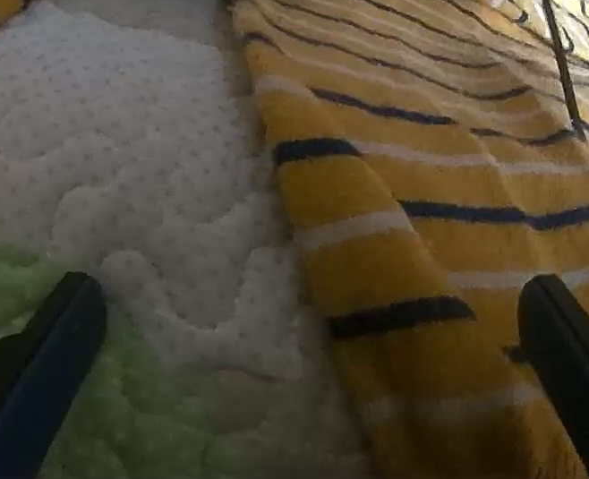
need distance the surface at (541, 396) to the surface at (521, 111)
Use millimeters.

approx. 123 mm

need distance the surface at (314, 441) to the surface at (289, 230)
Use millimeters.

approx. 51 mm

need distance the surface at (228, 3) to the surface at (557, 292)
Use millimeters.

approx. 165 mm

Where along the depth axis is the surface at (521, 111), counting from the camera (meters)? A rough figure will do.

approx. 0.19 m

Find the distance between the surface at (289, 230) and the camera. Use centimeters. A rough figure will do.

approx. 13 cm

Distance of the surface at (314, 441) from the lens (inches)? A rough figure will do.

approx. 5 in

